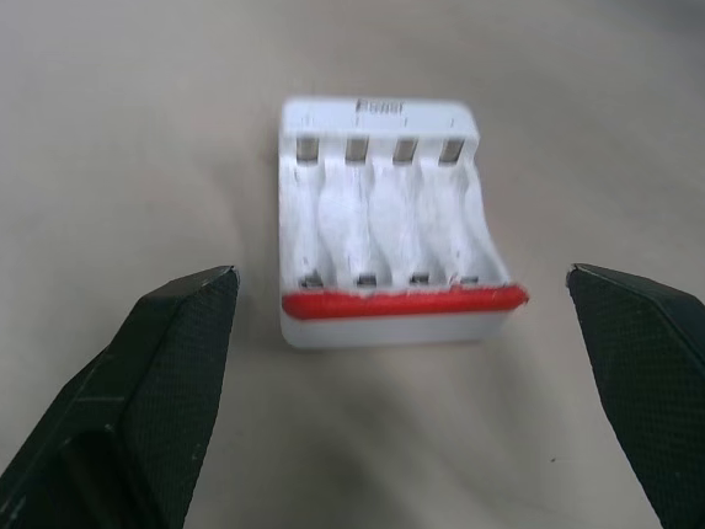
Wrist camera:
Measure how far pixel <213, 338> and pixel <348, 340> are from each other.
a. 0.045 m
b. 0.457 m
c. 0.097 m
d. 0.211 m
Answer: a. 0.045 m
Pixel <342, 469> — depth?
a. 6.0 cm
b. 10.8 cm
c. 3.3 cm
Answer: b. 10.8 cm
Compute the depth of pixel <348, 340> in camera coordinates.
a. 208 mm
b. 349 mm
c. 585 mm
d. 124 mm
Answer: d. 124 mm
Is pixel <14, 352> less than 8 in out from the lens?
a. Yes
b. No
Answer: a. Yes
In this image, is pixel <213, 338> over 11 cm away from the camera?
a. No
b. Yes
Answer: a. No
